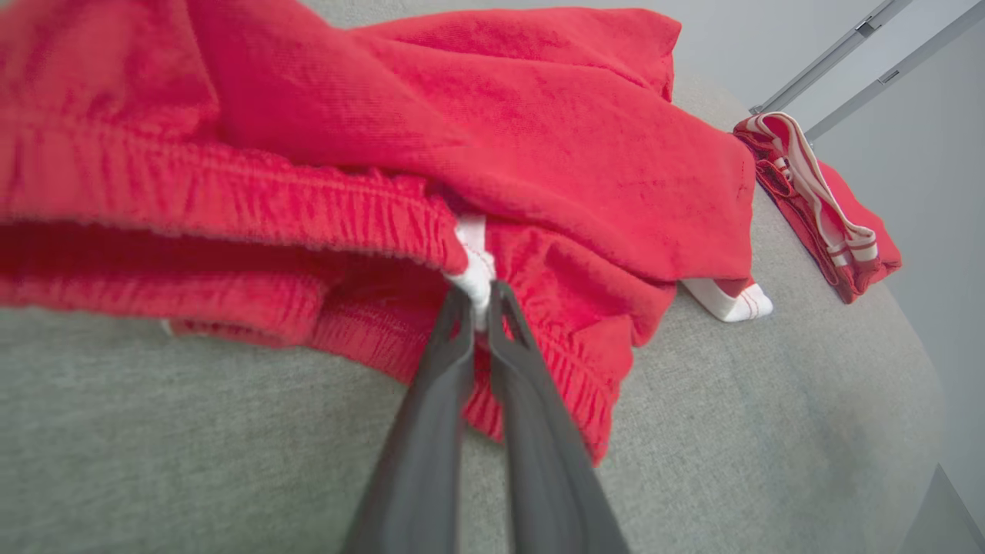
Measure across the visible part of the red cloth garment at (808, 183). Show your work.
Real span ≈ 17.0 cm
Endpoints: (761, 114), (875, 281)
Apparent span = √((875 - 761)² + (281 - 114)²) = 202 px
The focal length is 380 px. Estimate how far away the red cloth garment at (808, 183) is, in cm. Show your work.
Distance from the camera = focal length × real span / apparent span = 380 × 17.0 / 202 = 32.0 cm
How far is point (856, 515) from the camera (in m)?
0.19
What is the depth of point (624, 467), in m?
0.14
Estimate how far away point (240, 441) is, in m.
0.10
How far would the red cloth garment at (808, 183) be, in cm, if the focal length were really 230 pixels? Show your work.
Distance from the camera = focal length × real span / apparent span = 230 × 17.0 / 202 = 19.4 cm
